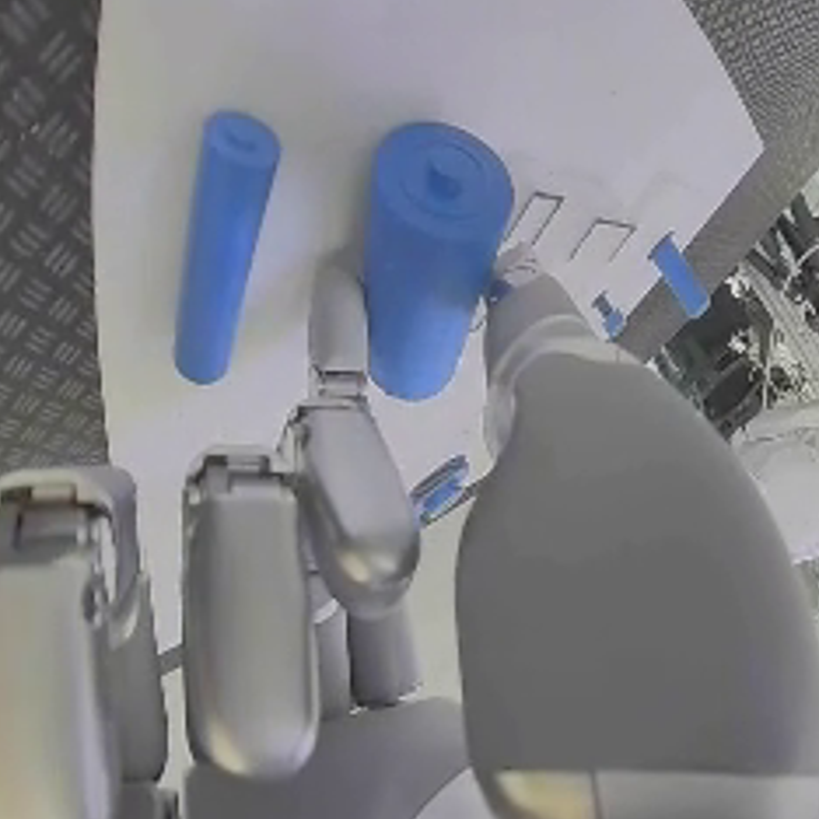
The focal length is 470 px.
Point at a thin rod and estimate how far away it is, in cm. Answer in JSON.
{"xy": [218, 239], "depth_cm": 7.8}
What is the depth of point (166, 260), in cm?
9.2
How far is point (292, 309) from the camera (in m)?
0.129
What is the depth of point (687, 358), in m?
1.626
